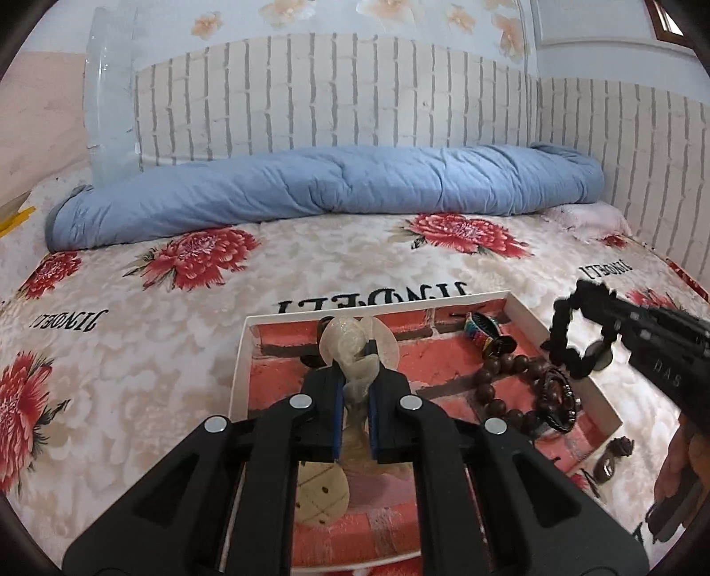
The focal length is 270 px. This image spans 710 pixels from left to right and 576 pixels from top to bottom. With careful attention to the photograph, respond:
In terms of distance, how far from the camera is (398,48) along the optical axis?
2.514 ft

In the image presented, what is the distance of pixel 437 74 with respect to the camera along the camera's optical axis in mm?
840

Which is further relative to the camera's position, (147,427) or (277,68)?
(277,68)

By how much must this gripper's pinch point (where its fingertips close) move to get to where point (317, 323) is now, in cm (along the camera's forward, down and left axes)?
(15.5, 0.9, 3.9)

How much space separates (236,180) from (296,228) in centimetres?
20.0

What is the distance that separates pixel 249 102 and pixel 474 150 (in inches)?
31.95

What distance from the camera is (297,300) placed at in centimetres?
35.5

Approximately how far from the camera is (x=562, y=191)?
65.3 cm

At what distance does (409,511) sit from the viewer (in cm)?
13.7

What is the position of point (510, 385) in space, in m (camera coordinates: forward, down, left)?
(0.232, 0.105, -0.158)

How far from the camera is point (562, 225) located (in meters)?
0.66

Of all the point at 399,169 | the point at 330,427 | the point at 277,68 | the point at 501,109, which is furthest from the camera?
the point at 501,109

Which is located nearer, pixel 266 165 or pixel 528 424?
pixel 528 424

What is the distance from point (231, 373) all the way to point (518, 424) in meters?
0.27

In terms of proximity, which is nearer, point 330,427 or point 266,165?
point 330,427

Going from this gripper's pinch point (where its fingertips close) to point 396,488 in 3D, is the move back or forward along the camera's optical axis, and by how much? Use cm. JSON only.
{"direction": "forward", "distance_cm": 2.3}

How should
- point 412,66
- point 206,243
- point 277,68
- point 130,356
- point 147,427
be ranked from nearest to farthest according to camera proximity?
point 147,427, point 130,356, point 206,243, point 277,68, point 412,66

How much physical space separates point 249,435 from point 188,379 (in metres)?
0.22

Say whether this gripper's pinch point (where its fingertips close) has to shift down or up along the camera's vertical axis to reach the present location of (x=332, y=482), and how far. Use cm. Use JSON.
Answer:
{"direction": "down", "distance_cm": 7.9}

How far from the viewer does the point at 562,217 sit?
26.07 inches

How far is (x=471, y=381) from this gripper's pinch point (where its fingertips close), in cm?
17.2

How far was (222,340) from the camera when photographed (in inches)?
11.20

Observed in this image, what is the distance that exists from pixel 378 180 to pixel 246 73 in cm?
69.2

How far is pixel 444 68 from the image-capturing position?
82.9 cm

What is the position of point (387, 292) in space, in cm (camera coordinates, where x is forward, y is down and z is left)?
(37.0, 1.4, -4.4)

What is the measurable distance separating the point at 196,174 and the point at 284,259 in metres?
0.41

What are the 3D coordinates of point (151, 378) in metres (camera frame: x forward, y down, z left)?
(0.221, 0.103, 0.218)
